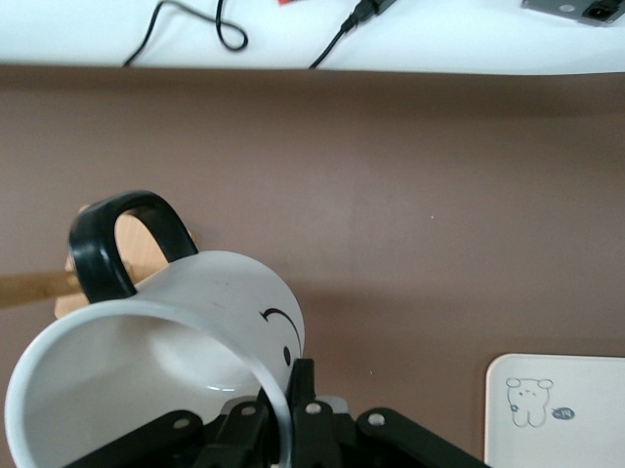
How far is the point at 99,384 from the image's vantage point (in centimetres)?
15.9

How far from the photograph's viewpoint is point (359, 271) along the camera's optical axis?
50.2cm

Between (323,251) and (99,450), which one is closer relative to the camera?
(99,450)

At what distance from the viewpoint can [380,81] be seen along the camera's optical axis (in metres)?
0.507

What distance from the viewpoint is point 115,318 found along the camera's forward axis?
16.2 cm

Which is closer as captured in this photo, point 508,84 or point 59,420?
point 59,420

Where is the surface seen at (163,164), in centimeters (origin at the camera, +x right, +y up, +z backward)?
(-20.8, 10.1, -51.5)

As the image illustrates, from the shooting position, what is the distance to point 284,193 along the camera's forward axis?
50.8 centimetres

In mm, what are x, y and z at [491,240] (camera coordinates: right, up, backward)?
(232, -3, -497)

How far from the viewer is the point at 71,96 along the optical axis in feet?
1.713

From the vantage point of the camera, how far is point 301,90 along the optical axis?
1.676ft

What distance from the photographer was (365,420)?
0.360 ft

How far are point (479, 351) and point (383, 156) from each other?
28.7 cm

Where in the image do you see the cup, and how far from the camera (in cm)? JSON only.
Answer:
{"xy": [175, 331], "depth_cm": 19.7}

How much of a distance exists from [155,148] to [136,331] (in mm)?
397

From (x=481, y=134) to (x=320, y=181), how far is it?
22.4 centimetres

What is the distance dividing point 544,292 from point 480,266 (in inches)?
3.52

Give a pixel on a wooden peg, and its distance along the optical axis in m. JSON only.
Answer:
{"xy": [29, 291], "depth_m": 0.326}

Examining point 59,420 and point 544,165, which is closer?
point 59,420
